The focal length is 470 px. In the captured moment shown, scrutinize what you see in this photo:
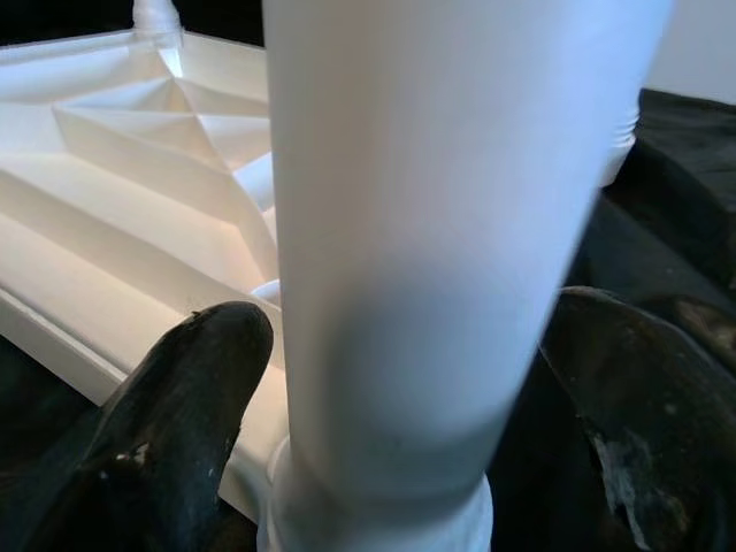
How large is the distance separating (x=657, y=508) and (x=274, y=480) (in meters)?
0.072

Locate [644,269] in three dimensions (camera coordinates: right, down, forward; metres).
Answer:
(0.126, 0.000, 0.209)

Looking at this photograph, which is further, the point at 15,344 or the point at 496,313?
the point at 15,344

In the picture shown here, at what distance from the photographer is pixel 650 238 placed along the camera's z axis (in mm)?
230

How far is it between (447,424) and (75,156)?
0.272 meters

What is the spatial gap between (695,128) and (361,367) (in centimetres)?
42.3

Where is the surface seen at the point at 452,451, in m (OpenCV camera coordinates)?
(0.013, 0.028, 0.071)

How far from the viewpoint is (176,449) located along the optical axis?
6.0cm

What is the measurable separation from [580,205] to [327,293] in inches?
1.33

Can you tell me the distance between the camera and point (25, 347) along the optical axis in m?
0.167

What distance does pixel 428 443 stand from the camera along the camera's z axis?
2.71 inches

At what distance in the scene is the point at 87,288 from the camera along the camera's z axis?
0.170 m

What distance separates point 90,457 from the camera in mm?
56

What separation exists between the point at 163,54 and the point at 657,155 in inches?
14.67

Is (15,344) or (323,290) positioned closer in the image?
(323,290)

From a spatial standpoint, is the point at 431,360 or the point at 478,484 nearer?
the point at 431,360

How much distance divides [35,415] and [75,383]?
1.5 cm

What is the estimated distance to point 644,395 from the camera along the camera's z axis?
0.067 meters

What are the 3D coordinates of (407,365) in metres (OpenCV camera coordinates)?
(0.005, 0.013, 0.061)

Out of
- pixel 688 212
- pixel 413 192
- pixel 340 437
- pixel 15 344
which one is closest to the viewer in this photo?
pixel 413 192

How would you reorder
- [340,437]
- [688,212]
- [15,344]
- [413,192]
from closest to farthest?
[413,192]
[340,437]
[15,344]
[688,212]

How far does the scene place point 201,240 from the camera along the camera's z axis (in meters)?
0.202

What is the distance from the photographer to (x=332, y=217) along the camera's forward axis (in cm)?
5.5
